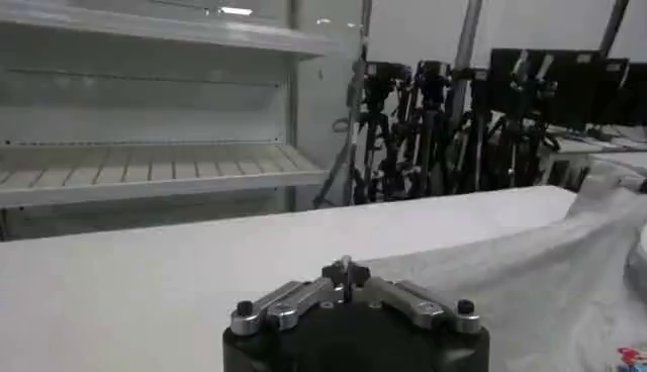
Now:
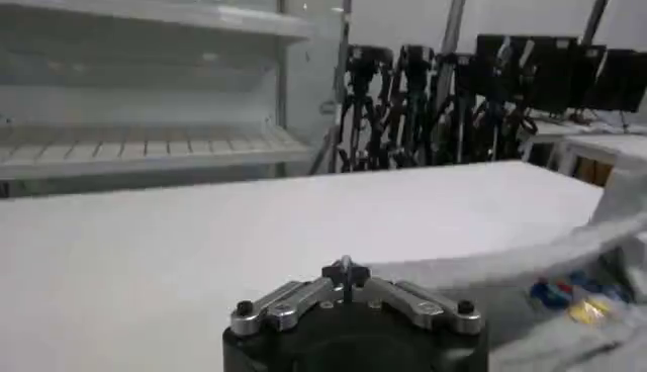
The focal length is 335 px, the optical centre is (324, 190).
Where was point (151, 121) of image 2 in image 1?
[156, 141]
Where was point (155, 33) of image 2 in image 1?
[162, 51]
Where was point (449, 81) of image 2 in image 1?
[464, 97]
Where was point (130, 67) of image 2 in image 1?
[136, 85]
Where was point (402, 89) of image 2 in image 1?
[418, 106]
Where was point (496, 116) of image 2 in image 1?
[515, 133]
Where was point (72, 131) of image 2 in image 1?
[73, 153]
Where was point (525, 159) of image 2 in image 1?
[545, 179]
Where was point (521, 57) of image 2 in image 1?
[538, 71]
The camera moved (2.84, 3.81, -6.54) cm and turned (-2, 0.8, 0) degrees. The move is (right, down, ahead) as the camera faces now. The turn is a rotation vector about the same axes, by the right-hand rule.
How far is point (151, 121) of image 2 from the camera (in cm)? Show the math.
In image 1: (156, 141)
Lens distortion: small
Without the rotation = (156, 141) rotated by (2, -0.8, 0) degrees = (149, 129)
Disparity in y = 129 − 121 = 8 px, too small to triangulate
Depth by eye ≈ 117.5 cm
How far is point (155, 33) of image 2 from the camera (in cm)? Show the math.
In image 1: (162, 51)
Lens distortion: small
Without the rotation = (162, 51) rotated by (2, -0.8, 0) degrees = (154, 36)
Disparity in y = 36 − 33 = 3 px, too small to triangulate
Depth by eye ≈ 108.9 cm
